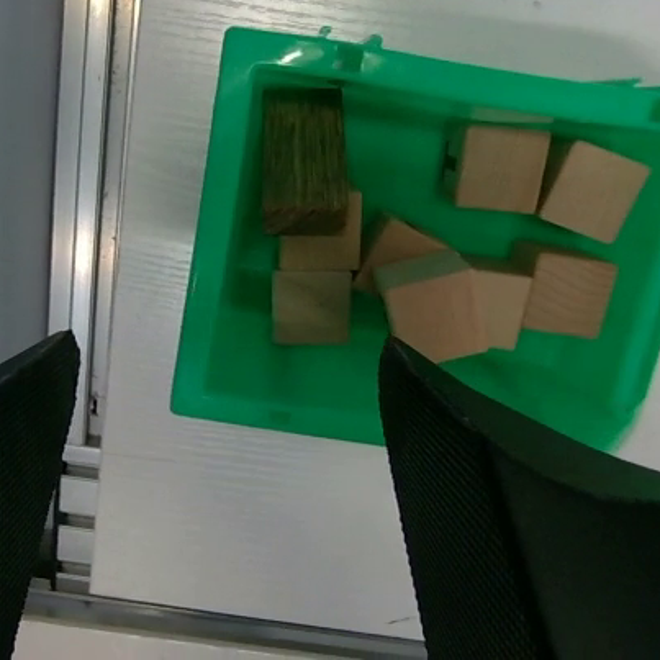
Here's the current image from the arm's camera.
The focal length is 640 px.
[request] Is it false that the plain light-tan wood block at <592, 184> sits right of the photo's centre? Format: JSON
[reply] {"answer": "no"}
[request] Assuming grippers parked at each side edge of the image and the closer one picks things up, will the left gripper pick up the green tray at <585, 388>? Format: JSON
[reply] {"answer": "no"}
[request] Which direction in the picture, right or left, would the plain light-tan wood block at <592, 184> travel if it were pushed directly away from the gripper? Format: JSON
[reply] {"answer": "right"}
